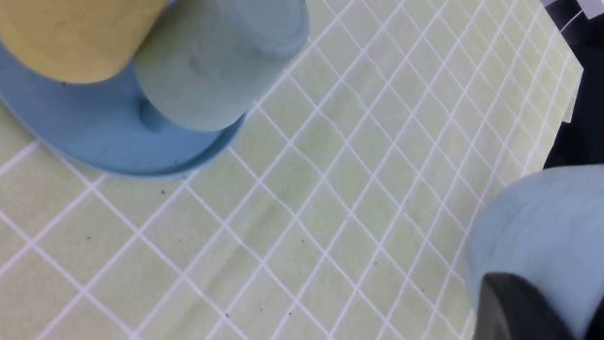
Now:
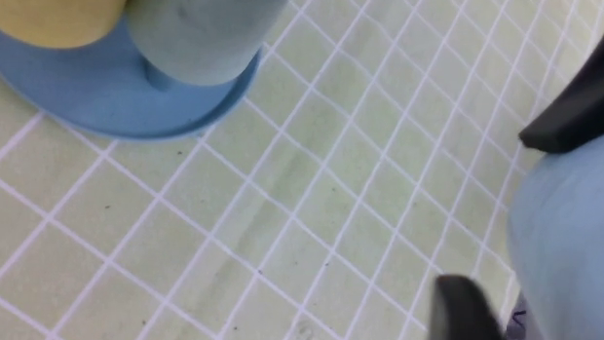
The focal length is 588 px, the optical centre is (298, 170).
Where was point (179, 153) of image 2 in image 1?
[163, 192]
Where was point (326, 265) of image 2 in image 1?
[289, 314]
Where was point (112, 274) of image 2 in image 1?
[86, 304]
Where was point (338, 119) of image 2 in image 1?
[312, 175]
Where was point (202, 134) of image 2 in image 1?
[186, 177]
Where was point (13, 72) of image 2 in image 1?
[16, 100]
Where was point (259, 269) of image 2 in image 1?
[226, 312]
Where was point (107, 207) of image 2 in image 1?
[88, 237]
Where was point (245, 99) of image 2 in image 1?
[230, 148]
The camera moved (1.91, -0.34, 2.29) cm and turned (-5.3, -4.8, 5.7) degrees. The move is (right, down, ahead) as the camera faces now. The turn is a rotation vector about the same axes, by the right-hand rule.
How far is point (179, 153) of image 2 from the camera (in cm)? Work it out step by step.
Same point in image 1: (163, 192)
Lens distortion: small
Without the rotation = (163, 192) rotated by (5.3, 4.8, -5.7) degrees = (214, 148)
Parallax in x = 214 - 179 = 35 px
Pixels from centre = 214 - 298 = -84 px
Depth = (focal length * move right - pixels from centre * move ahead) / parallax = (588 * 1.91 - (-84) * 2.29) / 35 = (1123.08 - (-192.36)) / 35 = 1315.44 / 35 = 37.6 cm
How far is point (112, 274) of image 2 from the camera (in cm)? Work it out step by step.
Same point in image 1: (86, 304)
Lens distortion: small
Without the rotation = (86, 304) rotated by (5.3, 4.8, -5.7) degrees = (154, 262)
Parallax in x = 154 - 112 = 42 px
Pixels from centre = 154 - 298 = -144 px
Depth = (focal length * move right - pixels from centre * move ahead) / parallax = (588 * 1.91 - (-144) * 2.29) / 42 = (1123.08 - (-329.76)) / 42 = 1452.84 / 42 = 34.6 cm
